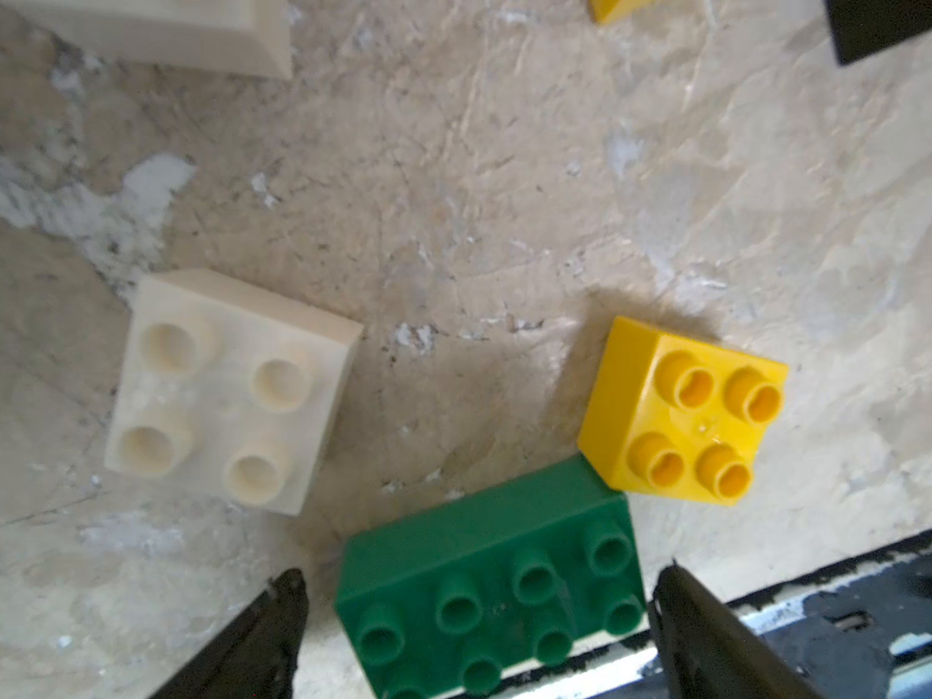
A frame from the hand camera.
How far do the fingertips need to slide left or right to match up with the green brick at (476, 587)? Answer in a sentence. To line the gripper up with the green brick at (476, 587), it needs to move 0.3cm left.
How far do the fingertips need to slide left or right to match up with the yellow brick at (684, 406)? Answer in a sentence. To line the gripper up with the yellow brick at (684, 406), it needs to move 3.8cm right.
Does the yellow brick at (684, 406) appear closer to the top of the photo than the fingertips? Yes.
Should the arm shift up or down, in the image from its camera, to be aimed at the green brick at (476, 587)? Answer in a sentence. In this camera frame, the fingers aim at the green brick at (476, 587) once they move up.
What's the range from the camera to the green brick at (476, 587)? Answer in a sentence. The depth at the green brick at (476, 587) is 8.5cm.
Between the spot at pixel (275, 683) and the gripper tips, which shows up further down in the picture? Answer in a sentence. The spot at pixel (275, 683) is further down in the picture.
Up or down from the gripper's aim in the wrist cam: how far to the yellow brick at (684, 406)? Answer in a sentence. The up/down offset of the yellow brick at (684, 406) from the tool axis, in the end effector's frame, is 4.4cm up.
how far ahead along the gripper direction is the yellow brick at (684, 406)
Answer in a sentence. Along the gripper's pointing direction, the yellow brick at (684, 406) lies ahead of the fingertips by 0.6cm.
